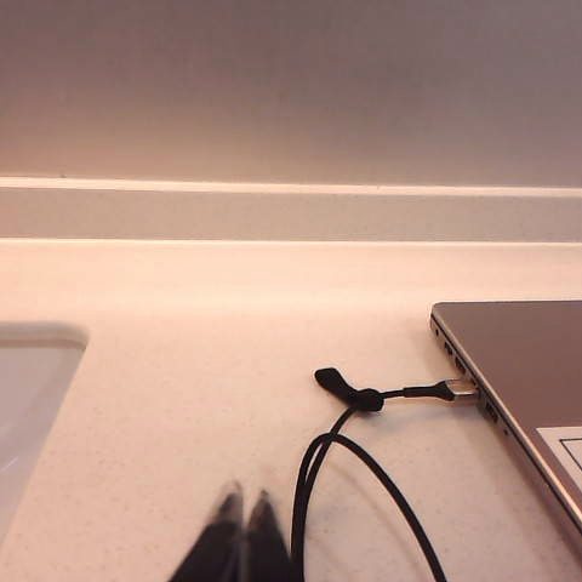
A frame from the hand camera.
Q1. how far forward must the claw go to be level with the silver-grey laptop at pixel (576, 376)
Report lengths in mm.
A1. The forward offset of the silver-grey laptop at pixel (576, 376) from the gripper's fingertips along the gripper's axis is 182 mm.

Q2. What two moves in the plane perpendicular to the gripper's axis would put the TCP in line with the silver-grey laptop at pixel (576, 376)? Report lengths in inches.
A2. To line the gripper up with the silver-grey laptop at pixel (576, 376) in its own frame, it should move 6.3 in to the right and 4.3 in down.

